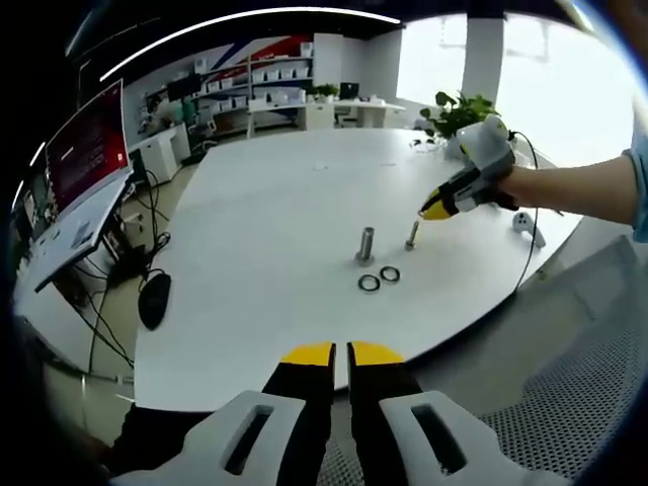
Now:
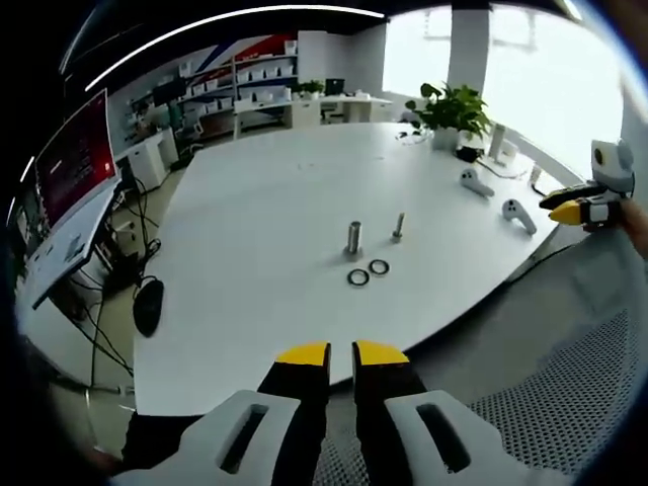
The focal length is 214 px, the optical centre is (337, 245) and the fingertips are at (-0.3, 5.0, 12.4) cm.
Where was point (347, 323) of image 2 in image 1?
[356, 327]
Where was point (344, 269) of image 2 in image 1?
[355, 274]
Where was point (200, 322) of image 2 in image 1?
[207, 319]
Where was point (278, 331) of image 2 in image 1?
[285, 332]
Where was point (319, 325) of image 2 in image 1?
[326, 326]
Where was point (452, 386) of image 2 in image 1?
[454, 395]
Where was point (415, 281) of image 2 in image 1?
[425, 290]
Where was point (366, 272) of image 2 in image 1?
[377, 278]
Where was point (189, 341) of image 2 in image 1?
[194, 337]
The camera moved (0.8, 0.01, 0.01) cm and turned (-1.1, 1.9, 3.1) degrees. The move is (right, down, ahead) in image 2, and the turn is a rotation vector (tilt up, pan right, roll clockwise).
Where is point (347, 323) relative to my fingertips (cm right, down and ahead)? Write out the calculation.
Match in image 1: (356, 327)
Lens distortion: small
With the camera's turn undone = (356, 327) rotated by (1.1, -1.9, -3.1) degrees = (353, 321)
Shift in x = 353 - 347 = 6 px, too small to triangulate
Depth ≈ 27.9 cm
Right of the camera ≈ 1.4 cm
Down from the camera ≈ 10.6 cm
From the fingertips = (right, down, depth) - fingertips = (1.4, 10.6, 27.9) - (-0.3, 5.0, 12.4) = (1.7, 5.6, 15.5) cm
Would closing now pinch that exact spot? no
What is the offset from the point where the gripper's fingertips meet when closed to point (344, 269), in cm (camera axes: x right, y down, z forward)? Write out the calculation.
Match in image 1: (355, 274)
Lens distortion: small
With the camera's turn undone = (355, 274) rotated by (1.1, -1.9, -3.1) degrees = (349, 269)
Shift in x = 349 - 344 = 5 px, too small to triangulate
Depth ≈ 34.7 cm
Right of the camera = (x - centre x) × depth / focal length = (344 - 337) × 34.7 / 214 = 1.1 cm
Down from the camera = (y - centre y) × depth / focal length = (269 - 245) × 34.7 / 214 = 3.9 cm
From the fingertips = (right, down, depth) - fingertips = (1.1, 3.9, 34.7) - (-0.3, 5.0, 12.4) = (1.4, -1.1, 22.3) cm
Would closing now pinch that exact spot? no
